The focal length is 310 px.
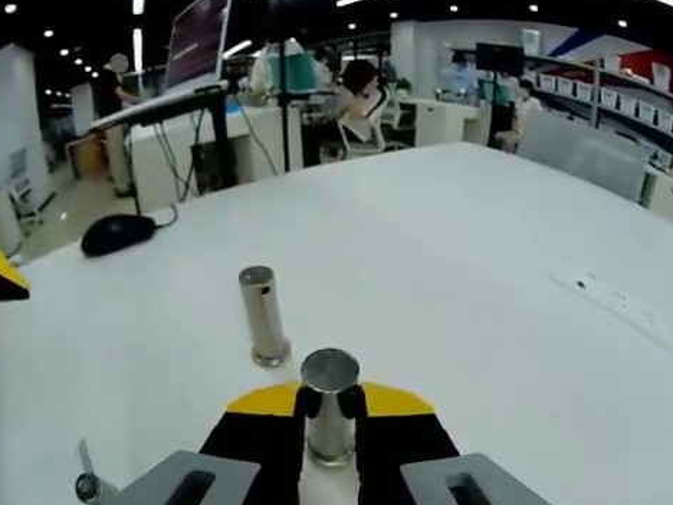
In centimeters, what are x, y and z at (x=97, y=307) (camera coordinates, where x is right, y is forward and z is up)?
(-22.4, 21.9, -5.2)

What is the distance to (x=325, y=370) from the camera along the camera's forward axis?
0.327 ft

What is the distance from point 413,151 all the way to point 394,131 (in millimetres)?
3069

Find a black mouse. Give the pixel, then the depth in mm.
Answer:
(122, 235), 308 mm

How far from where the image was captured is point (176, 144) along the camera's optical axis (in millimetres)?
1613

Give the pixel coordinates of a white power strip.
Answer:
(646, 310)

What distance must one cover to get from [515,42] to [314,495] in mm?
5930

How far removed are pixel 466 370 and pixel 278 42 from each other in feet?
6.231

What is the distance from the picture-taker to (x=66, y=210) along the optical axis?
2.541 meters

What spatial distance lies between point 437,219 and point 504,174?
333 mm

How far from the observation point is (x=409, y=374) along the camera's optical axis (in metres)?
0.176

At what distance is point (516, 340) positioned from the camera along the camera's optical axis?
0.631ft

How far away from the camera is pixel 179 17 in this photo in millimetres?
546

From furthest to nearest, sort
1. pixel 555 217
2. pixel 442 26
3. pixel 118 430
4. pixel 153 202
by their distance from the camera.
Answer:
pixel 442 26 → pixel 153 202 → pixel 555 217 → pixel 118 430

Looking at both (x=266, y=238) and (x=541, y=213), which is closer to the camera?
(x=266, y=238)

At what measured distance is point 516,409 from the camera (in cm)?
14.4

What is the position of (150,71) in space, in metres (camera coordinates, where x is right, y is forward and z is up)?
(-3.067, 3.726, 3.040)

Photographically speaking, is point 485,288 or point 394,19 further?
point 394,19

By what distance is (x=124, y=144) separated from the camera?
8.536 ft
